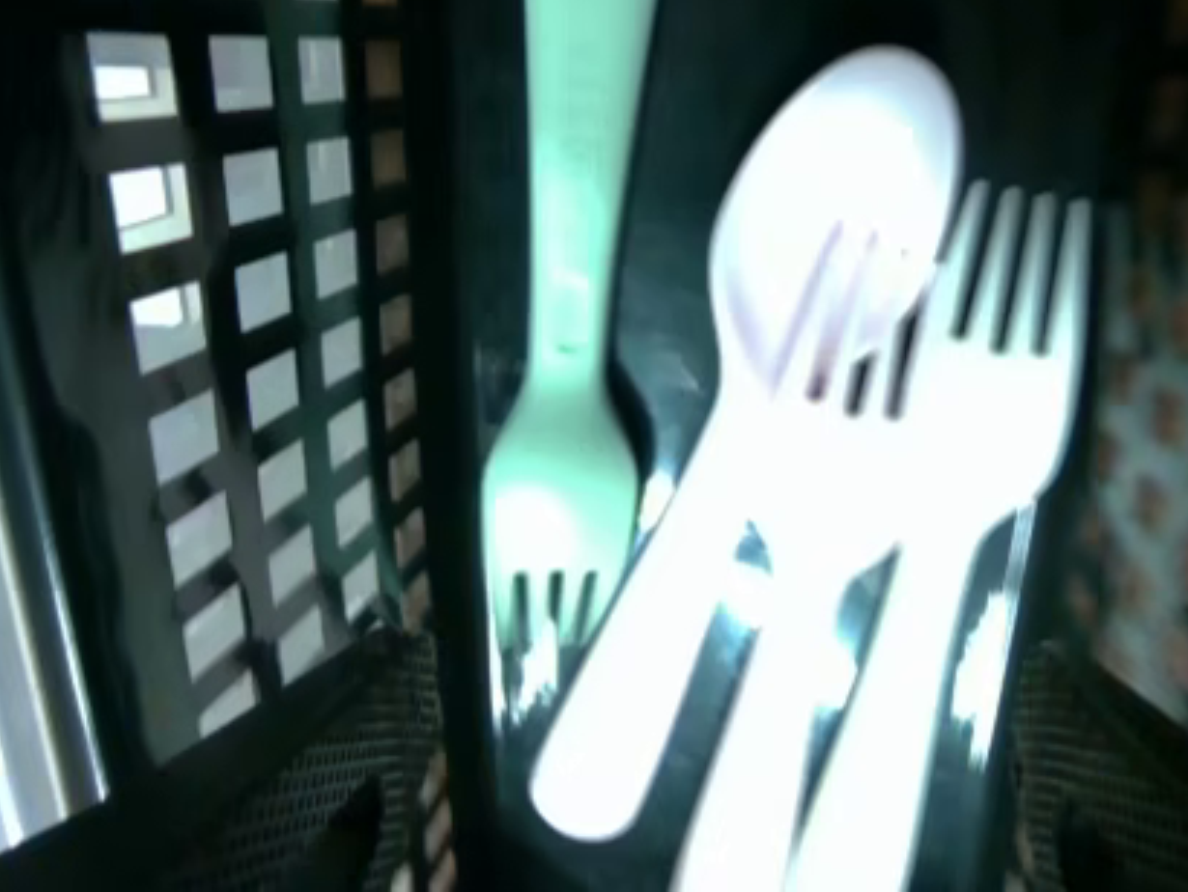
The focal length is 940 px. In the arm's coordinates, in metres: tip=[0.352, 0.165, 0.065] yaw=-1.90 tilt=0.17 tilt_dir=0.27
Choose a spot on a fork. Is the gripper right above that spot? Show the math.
Fork: at (989, 398)
Where the gripper would land: (756, 477)
Error right in the image: about 0.037 m
Error up in the image: about 0.014 m
Image right, in the arm's axes = (cos(yaw), sin(yaw)) = (cos(-1.90), sin(-1.90)) = (-0.323, -0.946)
Image up, in the arm's axes = (-sin(yaw), cos(yaw)) = (0.946, -0.323)
Move = error right * image right + error up * image up = 0.037 * (-0.323, -0.946) + 0.014 * (0.946, -0.323) = (0.001, -0.040) m
New position = tip + move = (0.352, 0.165) + (0.001, -0.040) = (0.353, 0.125) m
Length of the move = sqrt(0.001^2 + (-0.040)^2) = 0.040 m
Lined up (within 0.02 m)? 0.040 >= 0.02, so no
